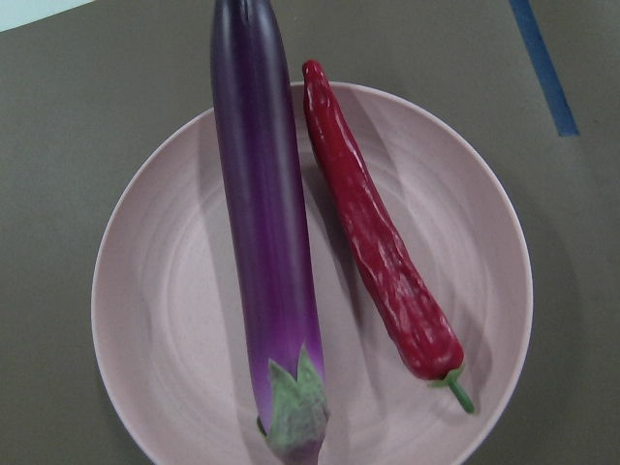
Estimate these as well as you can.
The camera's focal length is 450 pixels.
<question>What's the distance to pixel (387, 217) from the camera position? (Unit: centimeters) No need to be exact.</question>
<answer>23 cm from the camera.</answer>
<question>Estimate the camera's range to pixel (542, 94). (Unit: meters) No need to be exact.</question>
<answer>The depth is 0.26 m.</answer>
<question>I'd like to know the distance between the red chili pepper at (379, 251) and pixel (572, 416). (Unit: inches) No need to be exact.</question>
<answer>The distance is about 5 in.</answer>
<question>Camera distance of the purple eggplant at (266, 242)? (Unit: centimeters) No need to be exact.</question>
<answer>Roughly 22 cm from the viewpoint.</answer>
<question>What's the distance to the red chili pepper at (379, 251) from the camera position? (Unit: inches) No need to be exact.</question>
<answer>I'd say 9 in.</answer>
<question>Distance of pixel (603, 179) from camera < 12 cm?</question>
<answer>no</answer>
